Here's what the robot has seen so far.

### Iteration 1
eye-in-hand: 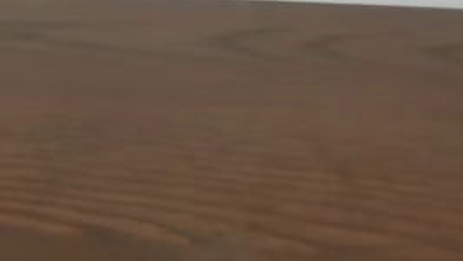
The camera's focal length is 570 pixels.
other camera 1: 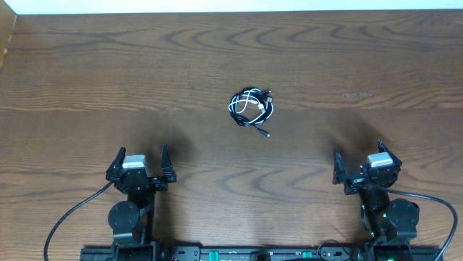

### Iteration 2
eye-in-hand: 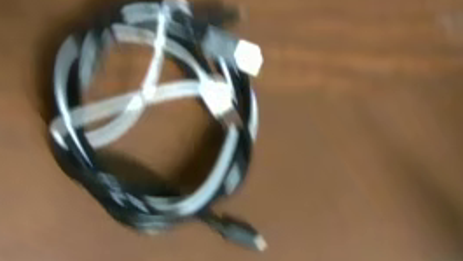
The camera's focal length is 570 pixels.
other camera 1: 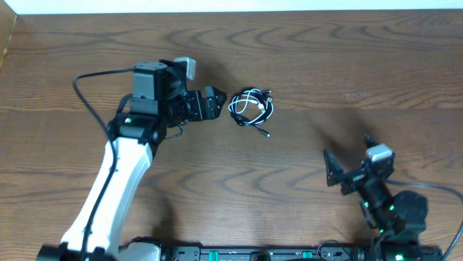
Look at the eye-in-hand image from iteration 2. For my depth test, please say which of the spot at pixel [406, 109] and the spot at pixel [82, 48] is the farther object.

Farther: the spot at pixel [406, 109]

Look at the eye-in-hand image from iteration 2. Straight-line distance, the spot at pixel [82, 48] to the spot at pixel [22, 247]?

Straight line: 100mm.

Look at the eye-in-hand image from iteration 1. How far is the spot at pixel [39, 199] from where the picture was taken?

About 346mm.

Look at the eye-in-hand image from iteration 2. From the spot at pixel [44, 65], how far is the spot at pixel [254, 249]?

158mm

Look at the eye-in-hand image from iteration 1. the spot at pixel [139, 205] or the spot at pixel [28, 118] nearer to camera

The spot at pixel [139, 205], it seems.

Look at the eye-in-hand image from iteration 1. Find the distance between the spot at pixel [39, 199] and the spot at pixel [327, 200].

About 177mm.

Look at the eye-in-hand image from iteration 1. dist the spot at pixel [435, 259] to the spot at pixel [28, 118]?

approx 289mm

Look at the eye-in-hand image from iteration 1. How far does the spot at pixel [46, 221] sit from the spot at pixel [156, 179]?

73mm or so.

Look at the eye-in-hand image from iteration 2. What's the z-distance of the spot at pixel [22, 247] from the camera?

About 264mm.

